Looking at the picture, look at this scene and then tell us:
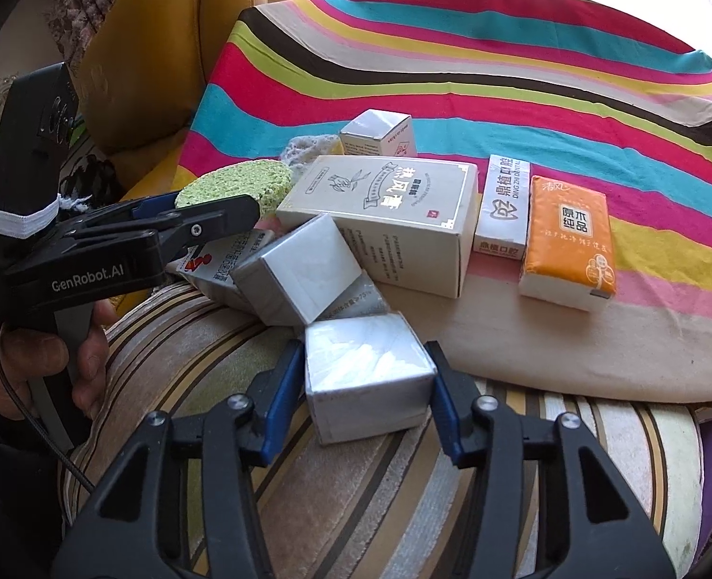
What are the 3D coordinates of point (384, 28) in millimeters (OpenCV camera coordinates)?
(47, -468, 369)

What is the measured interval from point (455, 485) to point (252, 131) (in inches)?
14.95

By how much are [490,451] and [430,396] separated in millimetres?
40

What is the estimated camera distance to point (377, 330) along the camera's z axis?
0.372 ft

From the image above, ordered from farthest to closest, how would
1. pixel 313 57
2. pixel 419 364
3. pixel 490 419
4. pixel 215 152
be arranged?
1. pixel 313 57
2. pixel 215 152
3. pixel 419 364
4. pixel 490 419

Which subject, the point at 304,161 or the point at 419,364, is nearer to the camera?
the point at 419,364

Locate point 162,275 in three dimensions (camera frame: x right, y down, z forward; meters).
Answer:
(-0.070, -0.004, 0.088)

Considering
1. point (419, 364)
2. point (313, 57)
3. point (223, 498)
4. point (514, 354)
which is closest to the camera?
point (223, 498)

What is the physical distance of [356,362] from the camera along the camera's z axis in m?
0.100

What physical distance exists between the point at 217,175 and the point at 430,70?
1.120ft

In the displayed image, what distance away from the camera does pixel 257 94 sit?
0.300 m

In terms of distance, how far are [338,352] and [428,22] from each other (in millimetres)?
583

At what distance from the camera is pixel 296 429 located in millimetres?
110

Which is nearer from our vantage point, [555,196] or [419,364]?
[419,364]

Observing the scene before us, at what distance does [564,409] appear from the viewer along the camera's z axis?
0.106 metres

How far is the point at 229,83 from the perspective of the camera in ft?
0.874

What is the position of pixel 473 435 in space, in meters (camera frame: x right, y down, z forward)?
(0.032, 0.041, 0.070)

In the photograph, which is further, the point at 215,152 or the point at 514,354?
the point at 215,152

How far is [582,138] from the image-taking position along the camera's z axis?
0.604 feet

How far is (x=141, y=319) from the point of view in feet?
0.576

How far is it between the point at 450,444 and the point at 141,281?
11.5 cm

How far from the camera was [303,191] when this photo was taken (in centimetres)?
14.8
